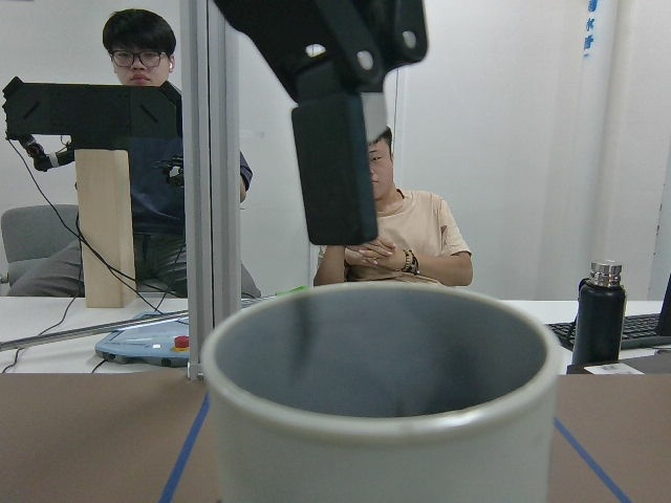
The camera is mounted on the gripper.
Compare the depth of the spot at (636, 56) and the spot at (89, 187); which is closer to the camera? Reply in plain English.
Looking at the spot at (636, 56) and the spot at (89, 187), what sits nearer the lens is the spot at (89, 187).
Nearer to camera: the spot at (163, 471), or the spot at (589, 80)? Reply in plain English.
Checking the spot at (163, 471) against the spot at (589, 80), the one with less depth is the spot at (163, 471).
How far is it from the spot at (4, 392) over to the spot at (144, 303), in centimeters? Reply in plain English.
A straight line from the spot at (4, 392) to the spot at (144, 303) would be 70.0cm long.
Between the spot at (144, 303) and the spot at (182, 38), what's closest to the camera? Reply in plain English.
In the comparison between the spot at (144, 303) and the spot at (182, 38), the closer to the camera is the spot at (182, 38).
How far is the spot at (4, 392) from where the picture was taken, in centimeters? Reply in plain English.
Measured from the camera, the spot at (4, 392) is 58.0cm away.
